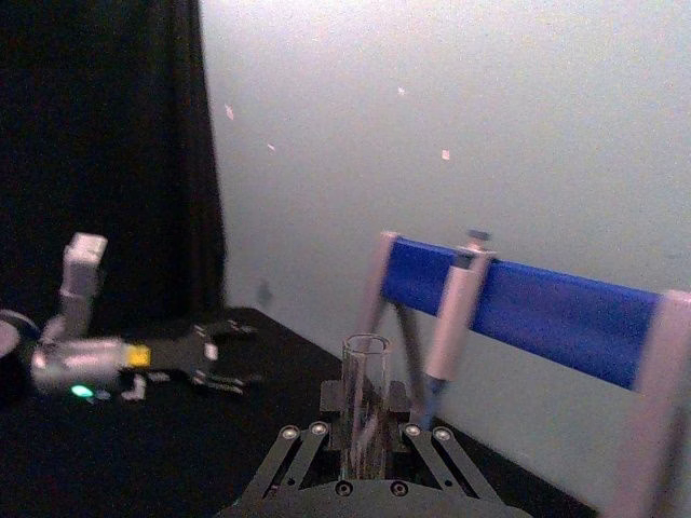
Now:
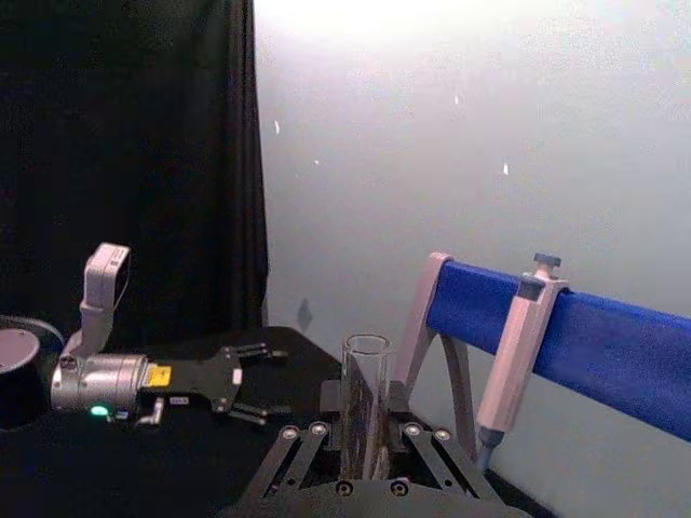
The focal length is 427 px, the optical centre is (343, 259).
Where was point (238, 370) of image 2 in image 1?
[212, 347]
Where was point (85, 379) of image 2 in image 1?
[68, 362]
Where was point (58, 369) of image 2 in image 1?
[41, 354]
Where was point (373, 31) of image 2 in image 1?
[320, 22]
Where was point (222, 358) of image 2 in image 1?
[197, 337]
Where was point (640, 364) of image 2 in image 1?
[547, 315]
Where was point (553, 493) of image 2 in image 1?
[490, 429]
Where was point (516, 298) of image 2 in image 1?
[454, 268]
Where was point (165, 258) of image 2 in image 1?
[121, 245]
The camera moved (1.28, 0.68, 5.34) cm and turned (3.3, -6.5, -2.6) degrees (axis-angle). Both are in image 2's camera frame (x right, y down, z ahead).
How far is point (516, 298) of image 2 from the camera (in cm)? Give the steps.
Same point in image 1: (454, 268)
Lens distortion: small
Corrected for the turn = (454, 268) rotated by (-3.3, 6.5, 2.6) degrees = (507, 300)
Parallax in x = 507 - 516 = -9 px, too small to triangulate
Depth by eye ≈ 30.9 cm
